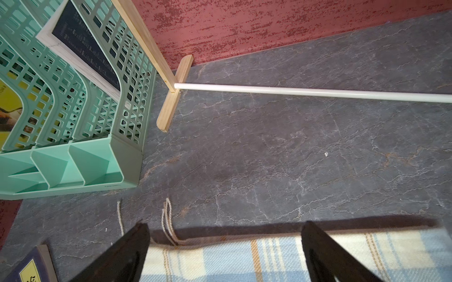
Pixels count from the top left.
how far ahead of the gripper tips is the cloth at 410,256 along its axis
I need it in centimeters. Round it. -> 5 centimeters
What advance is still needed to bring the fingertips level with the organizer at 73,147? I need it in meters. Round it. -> 0.19 meters
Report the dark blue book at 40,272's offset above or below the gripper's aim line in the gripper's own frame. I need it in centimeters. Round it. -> down: 23 centimeters
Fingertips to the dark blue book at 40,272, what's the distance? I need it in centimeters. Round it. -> 41 centimeters
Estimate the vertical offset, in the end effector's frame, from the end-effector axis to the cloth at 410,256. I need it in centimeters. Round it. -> down: 12 centimeters
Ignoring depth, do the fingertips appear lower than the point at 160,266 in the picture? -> no
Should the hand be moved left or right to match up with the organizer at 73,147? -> left
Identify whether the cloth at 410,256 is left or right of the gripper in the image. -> right
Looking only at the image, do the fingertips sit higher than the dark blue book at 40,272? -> yes
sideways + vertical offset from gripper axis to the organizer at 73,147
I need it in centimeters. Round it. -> left: 27 centimeters, then down: 5 centimeters
